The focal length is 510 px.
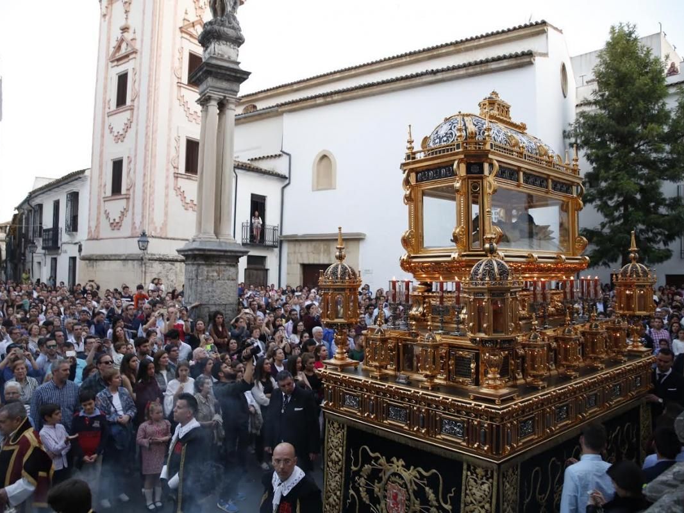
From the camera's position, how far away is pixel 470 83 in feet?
59.8

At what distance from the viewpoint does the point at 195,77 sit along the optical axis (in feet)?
40.5

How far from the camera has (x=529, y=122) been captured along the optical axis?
16860mm

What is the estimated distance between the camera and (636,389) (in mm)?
5166

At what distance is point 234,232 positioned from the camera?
65.7 feet

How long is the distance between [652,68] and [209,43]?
47.7 ft

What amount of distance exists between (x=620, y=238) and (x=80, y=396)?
16.5 metres

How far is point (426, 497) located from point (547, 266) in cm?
233

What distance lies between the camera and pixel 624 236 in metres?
16.4

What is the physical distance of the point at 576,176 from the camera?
5.51 metres

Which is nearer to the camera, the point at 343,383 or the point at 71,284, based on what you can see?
the point at 343,383

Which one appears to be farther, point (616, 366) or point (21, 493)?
point (616, 366)

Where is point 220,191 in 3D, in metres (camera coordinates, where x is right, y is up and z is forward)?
(-2.90, 1.55, 12.08)

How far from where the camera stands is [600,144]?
17327 mm

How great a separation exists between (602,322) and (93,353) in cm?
595

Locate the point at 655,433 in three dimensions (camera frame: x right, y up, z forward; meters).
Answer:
(2.27, -1.28, 3.72)

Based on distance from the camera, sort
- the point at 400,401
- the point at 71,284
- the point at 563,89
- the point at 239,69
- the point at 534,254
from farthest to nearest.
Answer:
the point at 71,284
the point at 563,89
the point at 239,69
the point at 534,254
the point at 400,401

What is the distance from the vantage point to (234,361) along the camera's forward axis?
20.6 ft

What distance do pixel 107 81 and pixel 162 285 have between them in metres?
9.18

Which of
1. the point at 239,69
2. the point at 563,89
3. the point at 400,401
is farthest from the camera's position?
the point at 563,89

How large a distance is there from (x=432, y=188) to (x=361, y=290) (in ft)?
39.6

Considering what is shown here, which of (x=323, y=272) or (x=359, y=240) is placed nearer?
(x=323, y=272)

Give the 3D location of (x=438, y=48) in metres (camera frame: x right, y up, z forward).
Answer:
(3.95, 8.50, 20.85)
